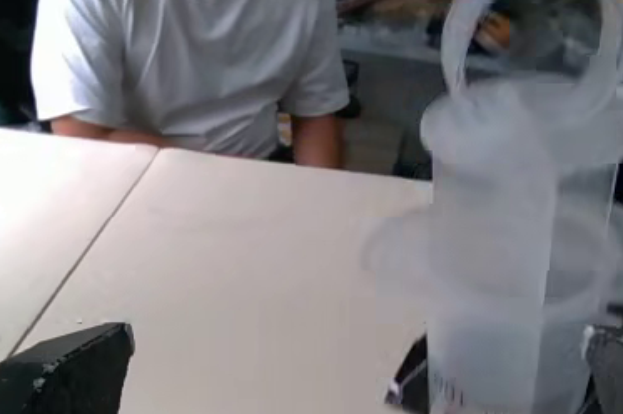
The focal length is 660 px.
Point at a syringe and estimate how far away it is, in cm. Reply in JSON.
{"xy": [505, 398], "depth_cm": 13.5}
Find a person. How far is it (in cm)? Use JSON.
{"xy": [186, 14], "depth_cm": 91.6}
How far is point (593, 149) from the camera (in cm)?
11.4
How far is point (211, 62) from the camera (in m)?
0.970
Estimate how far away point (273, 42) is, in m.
1.003
